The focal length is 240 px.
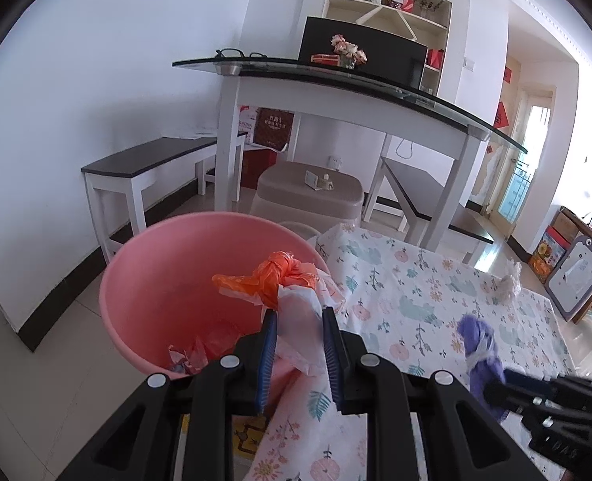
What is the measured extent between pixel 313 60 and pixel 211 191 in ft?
3.568

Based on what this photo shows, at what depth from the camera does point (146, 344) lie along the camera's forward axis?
224mm

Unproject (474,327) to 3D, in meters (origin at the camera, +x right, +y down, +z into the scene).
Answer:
(0.149, 0.070, 0.154)

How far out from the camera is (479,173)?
246.5 centimetres

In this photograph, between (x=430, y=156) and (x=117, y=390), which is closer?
(x=117, y=390)

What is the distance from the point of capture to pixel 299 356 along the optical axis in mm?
125

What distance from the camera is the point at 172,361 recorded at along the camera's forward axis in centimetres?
26.2

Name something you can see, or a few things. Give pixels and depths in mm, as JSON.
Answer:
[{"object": "pink plastic basin", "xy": [175, 286], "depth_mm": 299}, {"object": "floral-cloth table", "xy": [421, 294], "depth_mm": 292}, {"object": "white-and-orange wad", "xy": [286, 286], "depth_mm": 124}]

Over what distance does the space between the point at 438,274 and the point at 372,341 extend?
7.74 inches

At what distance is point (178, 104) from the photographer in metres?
1.058

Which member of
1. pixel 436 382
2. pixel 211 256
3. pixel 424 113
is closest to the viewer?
pixel 436 382

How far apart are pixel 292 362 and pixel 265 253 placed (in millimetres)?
183

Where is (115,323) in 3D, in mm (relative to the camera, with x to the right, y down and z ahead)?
(-155, 67, 157)

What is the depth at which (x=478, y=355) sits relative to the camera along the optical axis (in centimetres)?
13.9

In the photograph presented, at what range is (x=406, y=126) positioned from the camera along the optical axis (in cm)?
47.6

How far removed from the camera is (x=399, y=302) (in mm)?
274

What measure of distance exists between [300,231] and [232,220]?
0.290 meters

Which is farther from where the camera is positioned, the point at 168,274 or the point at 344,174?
the point at 344,174
